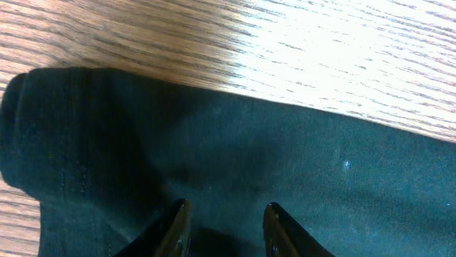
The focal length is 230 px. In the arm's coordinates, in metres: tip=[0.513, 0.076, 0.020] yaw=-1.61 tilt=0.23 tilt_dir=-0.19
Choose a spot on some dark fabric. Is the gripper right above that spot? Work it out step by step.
Dark fabric: at (122, 141)
Going straight down, the gripper lands at: (225, 189)
Gap right in the image ≈ -0.047 m
Gap up in the image ≈ 0.025 m
Image right, in the arm's axes = (cos(yaw), sin(yaw)) = (cos(-1.61), sin(-1.61)) = (-0.039, -0.999)
Image up, in the arm's axes = (-sin(yaw), cos(yaw)) = (0.999, -0.039)
Move = gap right * image right + gap up * image up = -0.047 * (-0.039, -0.999) + 0.025 * (0.999, -0.039) = (0.027, 0.046) m
Target = tip + move = (0.513, 0.076) + (0.027, 0.046) = (0.540, 0.122) m
Length of the move = sqrt(0.027^2 + 0.046^2) = 0.053 m
Lined up (within 0.02 m)? 0.053 >= 0.02, so no
